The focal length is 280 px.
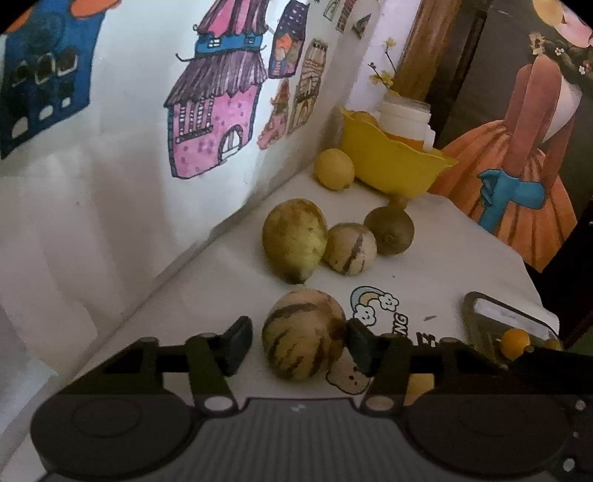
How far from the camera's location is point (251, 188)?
214mm

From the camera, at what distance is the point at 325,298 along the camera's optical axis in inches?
5.91

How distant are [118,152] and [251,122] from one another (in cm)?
10.1

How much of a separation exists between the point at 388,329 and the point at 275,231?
11.7 cm

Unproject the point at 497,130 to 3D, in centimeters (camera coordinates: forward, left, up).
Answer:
(56.0, -55.6, 35.4)

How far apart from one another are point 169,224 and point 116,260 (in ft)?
0.132

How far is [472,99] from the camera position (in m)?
0.546

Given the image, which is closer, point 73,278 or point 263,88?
point 73,278

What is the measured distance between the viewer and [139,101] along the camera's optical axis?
0.082 metres

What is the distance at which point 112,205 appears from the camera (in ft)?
0.304

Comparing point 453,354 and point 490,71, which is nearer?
point 453,354

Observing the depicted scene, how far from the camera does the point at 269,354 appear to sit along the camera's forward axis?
140 millimetres

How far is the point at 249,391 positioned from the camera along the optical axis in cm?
13.6

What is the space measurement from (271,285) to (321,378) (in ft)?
0.256

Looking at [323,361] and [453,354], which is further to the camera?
[323,361]

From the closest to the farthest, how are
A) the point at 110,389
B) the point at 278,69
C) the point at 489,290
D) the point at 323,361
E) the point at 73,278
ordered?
the point at 110,389 → the point at 73,278 → the point at 323,361 → the point at 278,69 → the point at 489,290

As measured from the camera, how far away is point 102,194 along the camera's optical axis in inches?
3.36

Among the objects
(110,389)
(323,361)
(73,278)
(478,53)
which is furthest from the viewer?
(478,53)

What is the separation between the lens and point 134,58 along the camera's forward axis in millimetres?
67

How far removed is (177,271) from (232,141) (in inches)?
3.74

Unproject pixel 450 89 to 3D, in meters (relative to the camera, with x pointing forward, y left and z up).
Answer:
(0.557, -0.408, 0.452)

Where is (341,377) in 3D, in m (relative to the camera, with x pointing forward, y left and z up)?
(0.161, -0.027, -0.077)

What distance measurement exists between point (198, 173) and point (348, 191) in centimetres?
28.0
